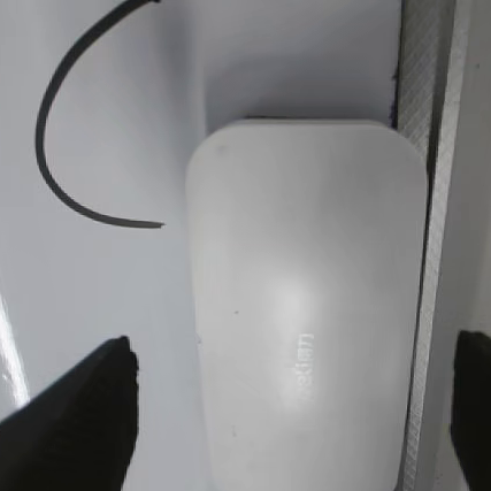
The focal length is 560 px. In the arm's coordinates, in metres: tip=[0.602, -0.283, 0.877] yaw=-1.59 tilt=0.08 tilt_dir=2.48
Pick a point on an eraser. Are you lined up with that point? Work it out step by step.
Eraser: pixel (301, 311)
Going straight down, the gripper lands at: (296, 295)
Gap right in the image ≈ 0.001 m
Gap up in the image ≈ -0.005 m
Image right, in the arm's axes = (cos(yaw), sin(yaw)) = (cos(-1.59), sin(-1.59)) = (-0.019, -1.000)
Image up, in the arm's axes = (-sin(yaw), cos(yaw)) = (1.000, -0.019)
Move = gap right * image right + gap up * image up = 0.001 * (-0.019, -1.000) + (-0.005) * (1.000, -0.019) = (-0.005, -0.001) m
Goal = tip + move = (0.602, -0.283) + (-0.005, -0.001) = (0.597, -0.284) m
Length of the move = sqrt((-0.005)^2 + (-0.001)^2) = 0.005 m
Lined up (within 0.02 m)? 0.005 < 0.02, so yes
